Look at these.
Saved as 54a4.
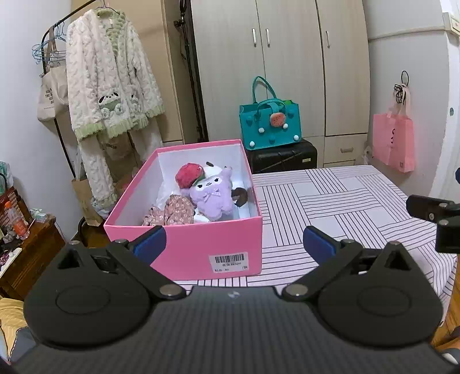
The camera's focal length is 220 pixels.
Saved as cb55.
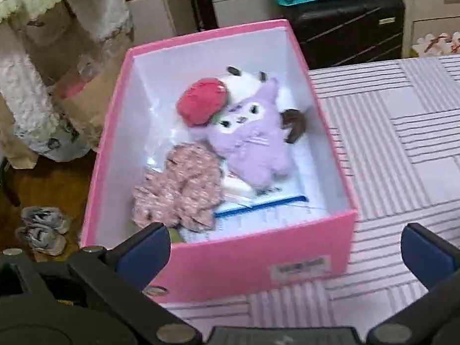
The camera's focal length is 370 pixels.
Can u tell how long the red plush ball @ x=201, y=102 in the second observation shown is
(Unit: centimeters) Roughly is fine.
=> 6
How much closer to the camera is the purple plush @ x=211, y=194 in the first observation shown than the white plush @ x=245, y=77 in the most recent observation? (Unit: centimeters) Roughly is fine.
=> 7
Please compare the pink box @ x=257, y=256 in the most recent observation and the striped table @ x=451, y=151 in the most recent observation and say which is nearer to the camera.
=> pink box
